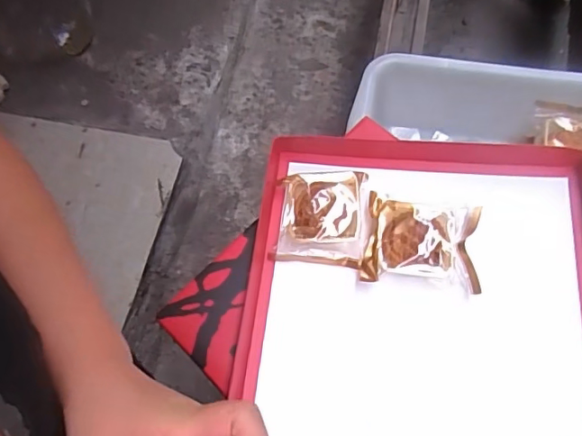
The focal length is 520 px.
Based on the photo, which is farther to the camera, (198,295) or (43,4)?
(43,4)

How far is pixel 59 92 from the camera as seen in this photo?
1.31 metres

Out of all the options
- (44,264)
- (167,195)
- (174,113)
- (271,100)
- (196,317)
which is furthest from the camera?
(271,100)

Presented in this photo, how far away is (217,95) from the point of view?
4.397ft

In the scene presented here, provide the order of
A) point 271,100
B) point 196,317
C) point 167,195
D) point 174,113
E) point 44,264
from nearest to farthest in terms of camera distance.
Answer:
point 44,264 < point 196,317 < point 167,195 < point 174,113 < point 271,100

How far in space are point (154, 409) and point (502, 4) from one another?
65.05 inches

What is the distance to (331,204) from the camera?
57.4 cm

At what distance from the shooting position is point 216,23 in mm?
1447

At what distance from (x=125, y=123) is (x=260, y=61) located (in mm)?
445

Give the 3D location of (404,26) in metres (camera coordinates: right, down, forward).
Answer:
(0.218, -0.366, 1.001)

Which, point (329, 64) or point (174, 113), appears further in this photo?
point (329, 64)

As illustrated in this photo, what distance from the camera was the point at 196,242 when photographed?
1.29 metres

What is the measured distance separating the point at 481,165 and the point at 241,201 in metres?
0.81

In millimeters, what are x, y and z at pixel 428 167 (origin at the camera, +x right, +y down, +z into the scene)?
(161, -60, 614)

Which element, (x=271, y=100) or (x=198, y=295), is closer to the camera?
(x=198, y=295)

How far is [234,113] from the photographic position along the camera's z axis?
1.43 metres

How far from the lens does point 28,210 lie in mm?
362

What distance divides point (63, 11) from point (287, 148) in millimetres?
991

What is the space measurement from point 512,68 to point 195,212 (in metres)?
0.82

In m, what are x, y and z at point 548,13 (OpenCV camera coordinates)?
(0.770, -0.611, 1.566)

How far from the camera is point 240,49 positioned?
4.811 ft

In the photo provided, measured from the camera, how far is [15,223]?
35.5cm

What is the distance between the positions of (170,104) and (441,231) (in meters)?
0.90
